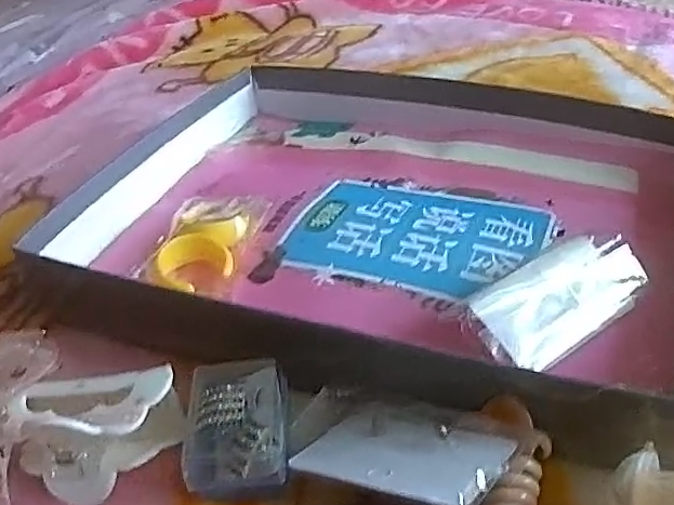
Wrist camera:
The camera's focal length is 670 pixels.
The estimated width of the plastic packet seen at (x=579, y=287) is 40 millimetres.
From the viewpoint of this photo, the plastic packet seen at (x=579, y=287) is 261 millimetres away.
